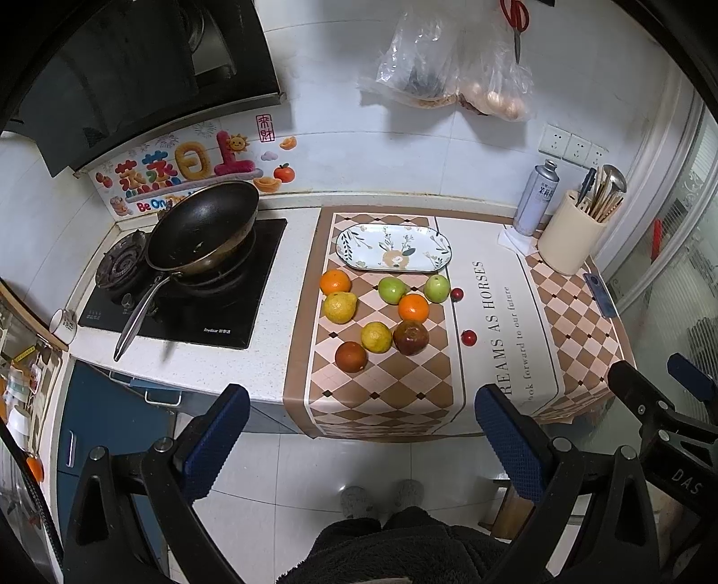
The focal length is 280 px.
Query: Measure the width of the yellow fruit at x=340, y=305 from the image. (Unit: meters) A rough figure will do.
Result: About 0.06 meters
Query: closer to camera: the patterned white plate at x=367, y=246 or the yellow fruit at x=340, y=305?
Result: The yellow fruit
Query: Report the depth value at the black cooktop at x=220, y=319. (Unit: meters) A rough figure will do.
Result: About 0.53 meters
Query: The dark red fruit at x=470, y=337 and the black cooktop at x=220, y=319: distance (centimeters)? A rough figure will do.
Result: About 51 centimeters
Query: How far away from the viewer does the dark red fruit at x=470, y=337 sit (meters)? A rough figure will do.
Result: About 0.50 meters
